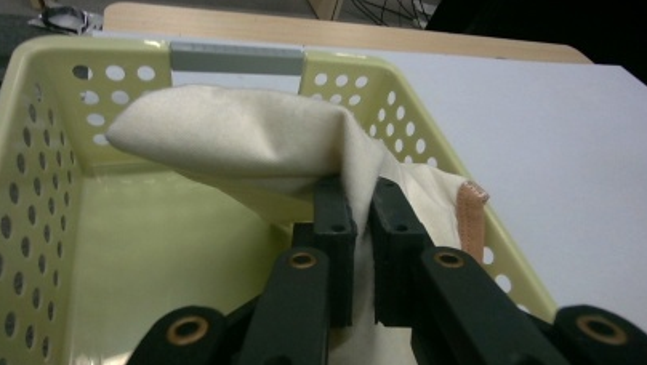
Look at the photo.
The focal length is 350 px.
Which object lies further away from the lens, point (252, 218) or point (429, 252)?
point (252, 218)
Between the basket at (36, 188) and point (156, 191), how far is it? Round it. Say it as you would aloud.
seven centimetres
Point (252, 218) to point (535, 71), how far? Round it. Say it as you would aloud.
fifty centimetres
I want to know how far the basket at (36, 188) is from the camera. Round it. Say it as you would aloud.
fifteen centimetres
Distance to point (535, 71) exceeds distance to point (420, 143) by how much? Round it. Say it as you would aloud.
twenty-nine centimetres
